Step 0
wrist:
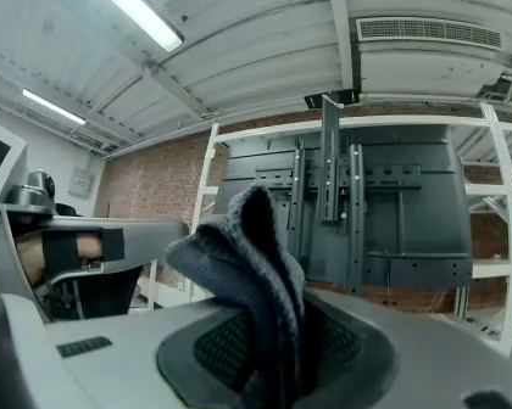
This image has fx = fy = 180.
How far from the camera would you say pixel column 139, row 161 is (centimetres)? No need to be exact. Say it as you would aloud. Three hundred fifty-six centimetres.
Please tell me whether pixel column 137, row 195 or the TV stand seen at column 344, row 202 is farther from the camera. Pixel column 137, row 195.
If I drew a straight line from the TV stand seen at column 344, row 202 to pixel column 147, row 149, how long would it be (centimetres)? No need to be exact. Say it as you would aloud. Four hundred five centimetres.
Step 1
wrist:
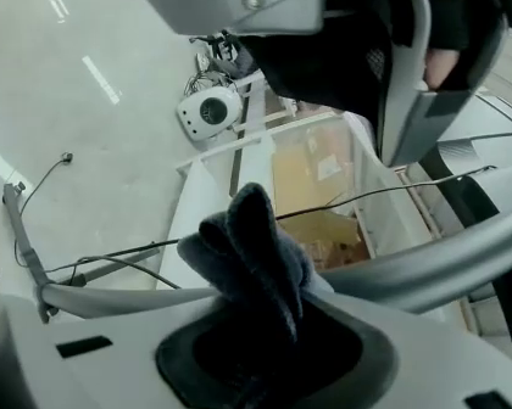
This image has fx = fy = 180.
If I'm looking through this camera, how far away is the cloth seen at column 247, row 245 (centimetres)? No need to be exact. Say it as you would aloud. Eight centimetres.
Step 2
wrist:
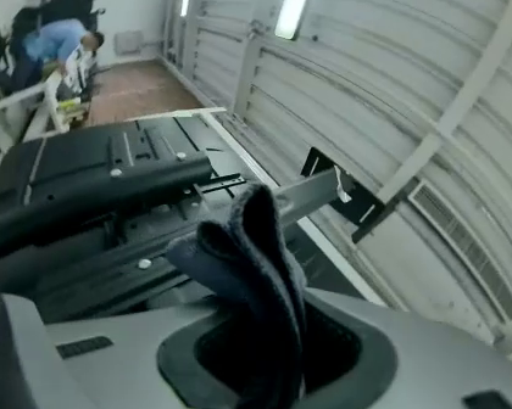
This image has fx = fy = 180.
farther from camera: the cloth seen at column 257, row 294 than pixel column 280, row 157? No.
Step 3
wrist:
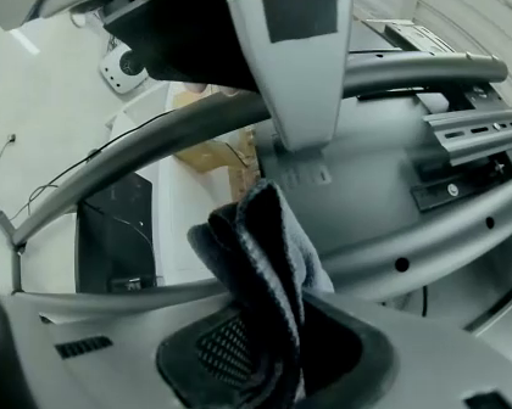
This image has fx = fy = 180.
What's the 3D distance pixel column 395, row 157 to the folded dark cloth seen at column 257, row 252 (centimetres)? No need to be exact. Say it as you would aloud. Twenty-four centimetres.
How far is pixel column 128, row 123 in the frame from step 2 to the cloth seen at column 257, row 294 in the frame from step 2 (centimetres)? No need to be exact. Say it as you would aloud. Seventy-one centimetres.
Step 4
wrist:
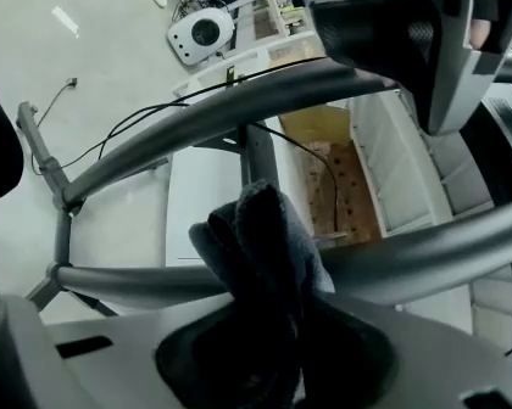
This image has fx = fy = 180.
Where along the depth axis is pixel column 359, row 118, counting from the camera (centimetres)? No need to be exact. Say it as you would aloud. Ninety-seven centimetres.
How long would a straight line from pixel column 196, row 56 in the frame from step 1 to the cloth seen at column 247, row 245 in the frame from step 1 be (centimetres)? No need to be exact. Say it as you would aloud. Two hundred forty centimetres.
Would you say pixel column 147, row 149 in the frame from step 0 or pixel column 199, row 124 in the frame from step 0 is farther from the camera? Pixel column 147, row 149 in the frame from step 0.
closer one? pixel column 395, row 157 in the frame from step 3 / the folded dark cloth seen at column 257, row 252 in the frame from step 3 The folded dark cloth seen at column 257, row 252 in the frame from step 3.
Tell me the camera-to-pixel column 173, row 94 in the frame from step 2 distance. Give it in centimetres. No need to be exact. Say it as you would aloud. Two hundred seventy-nine centimetres.
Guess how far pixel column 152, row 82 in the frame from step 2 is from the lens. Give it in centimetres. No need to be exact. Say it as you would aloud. Three hundred one centimetres.
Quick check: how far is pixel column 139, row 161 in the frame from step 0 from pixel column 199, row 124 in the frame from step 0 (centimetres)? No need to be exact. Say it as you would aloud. One hundred ninety-three centimetres.
